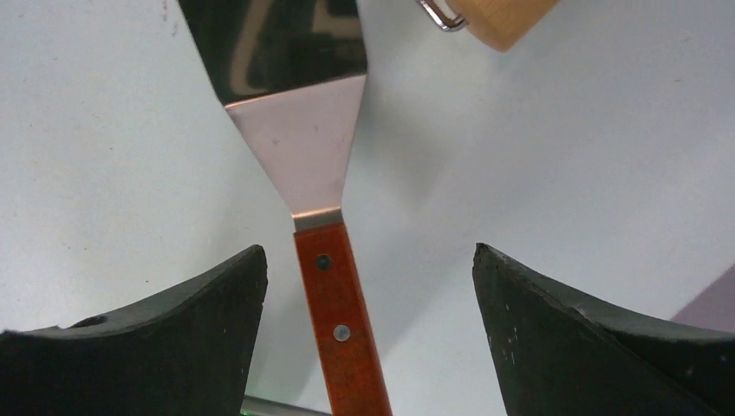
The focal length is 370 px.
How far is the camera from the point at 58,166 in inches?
7.06

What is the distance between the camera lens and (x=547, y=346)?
0.087m

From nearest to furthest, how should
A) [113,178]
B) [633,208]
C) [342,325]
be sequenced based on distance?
[342,325] → [113,178] → [633,208]

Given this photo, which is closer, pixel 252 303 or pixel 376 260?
pixel 252 303

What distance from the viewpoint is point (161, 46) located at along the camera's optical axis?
0.156 meters

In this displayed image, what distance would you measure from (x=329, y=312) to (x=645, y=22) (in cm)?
18.8

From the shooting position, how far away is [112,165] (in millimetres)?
181

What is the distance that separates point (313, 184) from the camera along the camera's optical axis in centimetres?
18.7

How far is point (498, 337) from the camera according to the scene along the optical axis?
4.54 inches

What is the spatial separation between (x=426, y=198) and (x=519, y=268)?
9.9cm

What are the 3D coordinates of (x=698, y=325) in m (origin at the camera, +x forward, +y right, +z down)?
(0.273, 0.242, 0.086)

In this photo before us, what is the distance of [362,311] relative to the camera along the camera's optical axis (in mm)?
155

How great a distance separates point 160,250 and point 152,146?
0.063m

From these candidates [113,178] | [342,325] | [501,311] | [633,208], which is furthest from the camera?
[633,208]

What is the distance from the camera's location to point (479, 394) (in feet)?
0.976

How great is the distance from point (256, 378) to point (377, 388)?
5.90 inches

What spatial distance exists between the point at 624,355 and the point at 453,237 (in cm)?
15.5

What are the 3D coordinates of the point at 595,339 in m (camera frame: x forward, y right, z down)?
(0.070, 0.043, 0.025)

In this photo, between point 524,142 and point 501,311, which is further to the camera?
point 524,142

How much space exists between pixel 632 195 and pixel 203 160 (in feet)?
0.768

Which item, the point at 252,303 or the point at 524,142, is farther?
the point at 524,142

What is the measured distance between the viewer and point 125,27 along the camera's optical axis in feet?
0.498

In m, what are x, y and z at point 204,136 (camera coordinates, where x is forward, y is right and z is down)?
(0.177, -0.079, -0.035)
